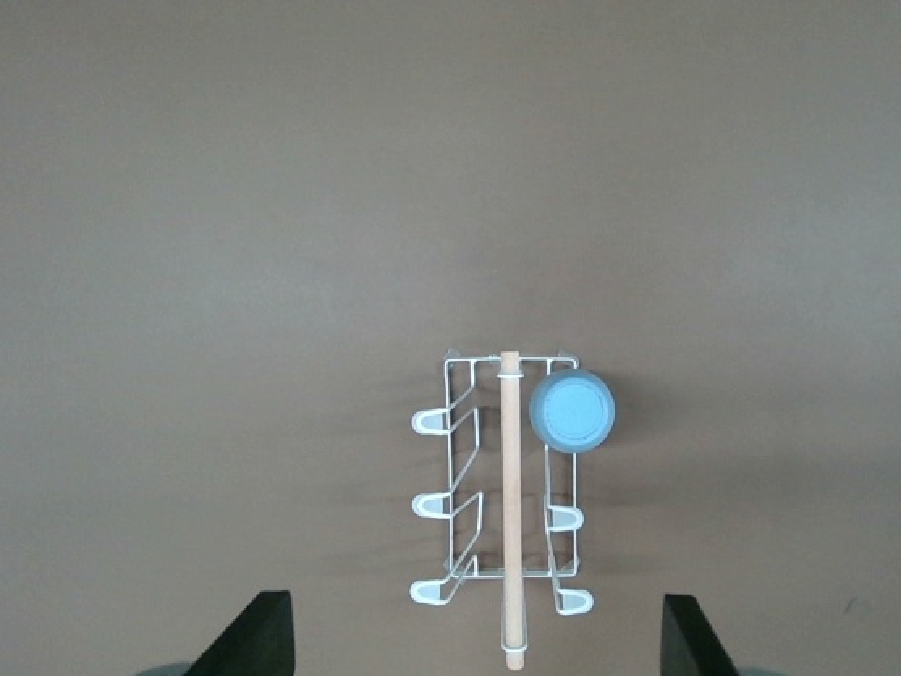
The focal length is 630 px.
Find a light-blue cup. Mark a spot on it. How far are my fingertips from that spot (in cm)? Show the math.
Where the fingertips would meet: pixel (476, 632), depth ≈ 16.4 cm
Light-blue cup: pixel (570, 405), depth ≈ 48.3 cm
Ahead = object depth − fingertip depth = 48.3 − 16.4 = 31.9 cm
Right of the fingertips ≈ 5.2 cm
Down from the fingertips ≈ -5.5 cm
Straight-line distance = √(ahead² + right² + down²) = √(31.9² + 5.2² + (-5.5)²) = 32.8 cm
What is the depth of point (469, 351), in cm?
64.0
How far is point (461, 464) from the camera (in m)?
0.652
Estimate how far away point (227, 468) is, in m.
0.653
